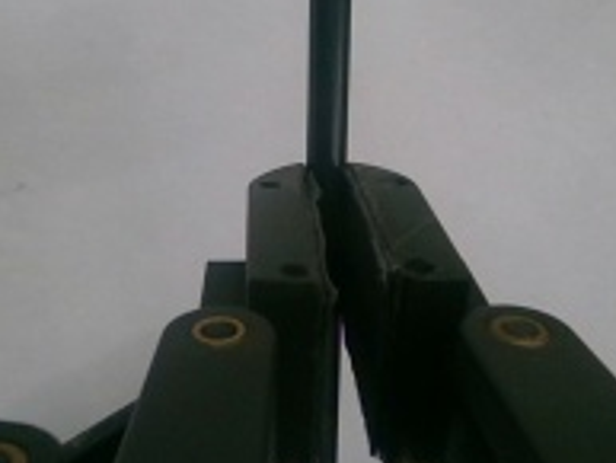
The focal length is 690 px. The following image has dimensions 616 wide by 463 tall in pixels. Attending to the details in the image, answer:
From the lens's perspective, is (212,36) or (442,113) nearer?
(212,36)

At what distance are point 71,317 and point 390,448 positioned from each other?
0.092 metres

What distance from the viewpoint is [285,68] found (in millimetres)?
186

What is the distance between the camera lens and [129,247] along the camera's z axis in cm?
16.0

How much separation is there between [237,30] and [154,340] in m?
0.083

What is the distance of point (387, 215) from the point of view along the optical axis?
0.290 feet

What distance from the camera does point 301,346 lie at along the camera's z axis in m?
0.079

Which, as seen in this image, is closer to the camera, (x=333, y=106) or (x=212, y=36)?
(x=333, y=106)

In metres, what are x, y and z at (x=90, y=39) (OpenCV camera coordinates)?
(-0.052, -0.046, 0.162)

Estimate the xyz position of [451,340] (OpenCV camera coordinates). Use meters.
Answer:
(0.016, 0.012, 0.080)

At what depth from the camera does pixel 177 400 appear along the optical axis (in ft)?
0.205

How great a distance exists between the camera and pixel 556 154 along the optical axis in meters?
0.229

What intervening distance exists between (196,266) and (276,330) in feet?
0.300

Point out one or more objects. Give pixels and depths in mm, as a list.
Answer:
- rod (330, 27): 84 mm

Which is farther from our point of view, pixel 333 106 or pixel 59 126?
pixel 59 126

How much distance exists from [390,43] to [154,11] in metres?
0.071

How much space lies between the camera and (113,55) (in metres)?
0.164

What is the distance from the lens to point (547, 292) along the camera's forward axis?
21.8 centimetres
